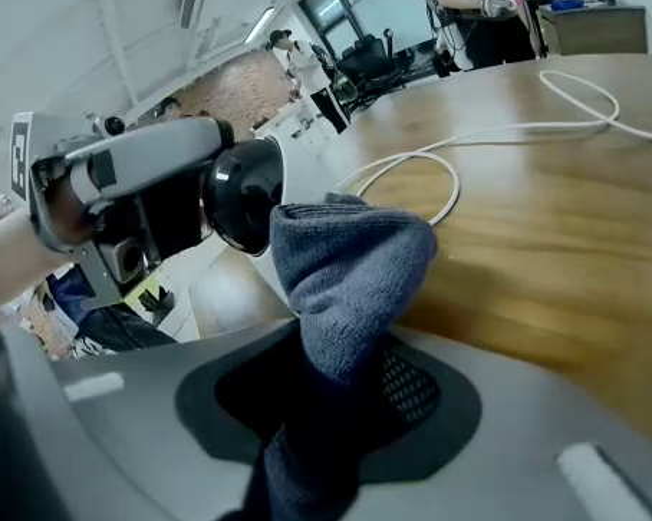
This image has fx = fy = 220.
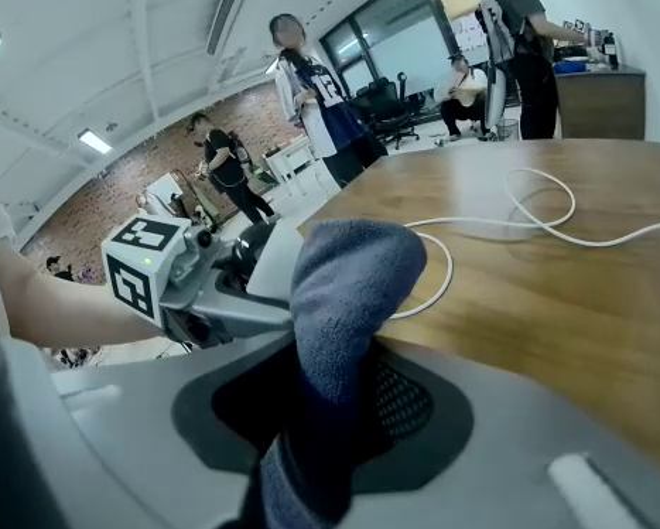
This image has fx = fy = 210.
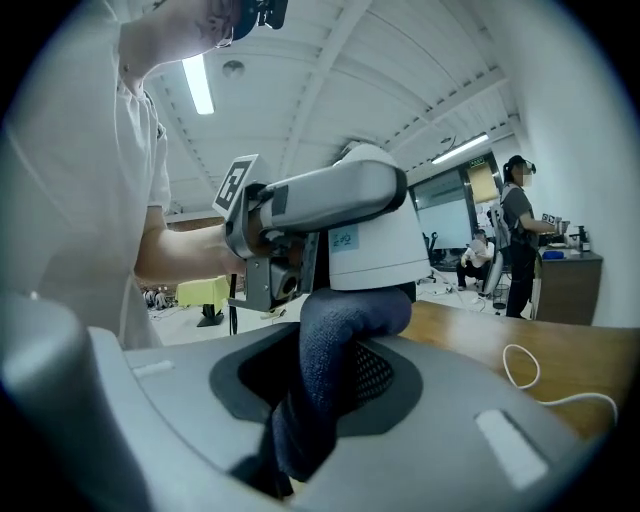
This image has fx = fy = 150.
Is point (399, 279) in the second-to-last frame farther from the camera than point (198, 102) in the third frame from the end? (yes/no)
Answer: no
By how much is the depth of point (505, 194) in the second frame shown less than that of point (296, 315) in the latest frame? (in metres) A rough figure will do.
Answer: 2.1 meters
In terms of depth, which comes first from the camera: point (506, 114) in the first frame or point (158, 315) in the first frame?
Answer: point (506, 114) in the first frame
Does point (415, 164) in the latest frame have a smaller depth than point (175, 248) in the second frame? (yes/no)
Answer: no
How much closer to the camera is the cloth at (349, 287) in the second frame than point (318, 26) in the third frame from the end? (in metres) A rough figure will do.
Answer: 2.8 meters
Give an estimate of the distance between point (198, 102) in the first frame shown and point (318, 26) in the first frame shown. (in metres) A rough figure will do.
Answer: 3.0 meters
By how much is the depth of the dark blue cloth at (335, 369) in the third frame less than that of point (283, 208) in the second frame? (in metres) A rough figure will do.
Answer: 3.1 meters
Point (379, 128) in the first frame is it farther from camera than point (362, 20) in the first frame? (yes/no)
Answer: no
